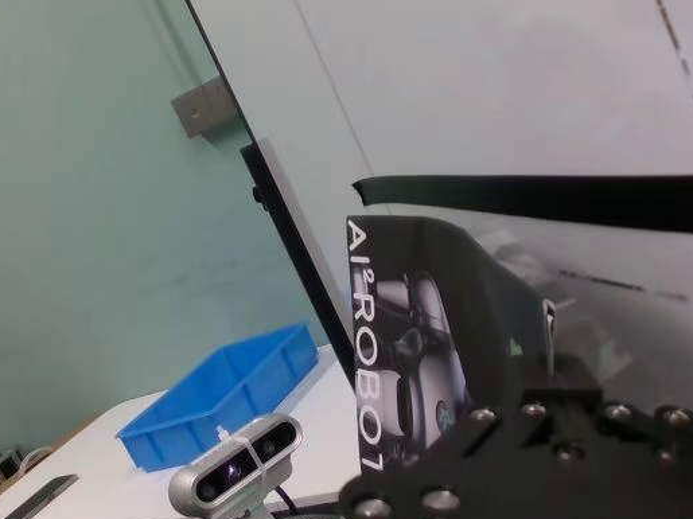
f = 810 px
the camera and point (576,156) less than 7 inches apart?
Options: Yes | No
No
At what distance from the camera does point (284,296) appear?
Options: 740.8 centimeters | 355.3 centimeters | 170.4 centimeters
170.4 centimeters
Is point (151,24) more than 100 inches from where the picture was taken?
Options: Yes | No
No
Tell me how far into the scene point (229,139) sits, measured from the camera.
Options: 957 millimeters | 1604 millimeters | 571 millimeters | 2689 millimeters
1604 millimeters
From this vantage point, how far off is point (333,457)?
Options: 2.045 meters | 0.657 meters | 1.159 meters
1.159 meters
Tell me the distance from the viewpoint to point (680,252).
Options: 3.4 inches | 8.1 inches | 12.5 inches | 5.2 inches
8.1 inches
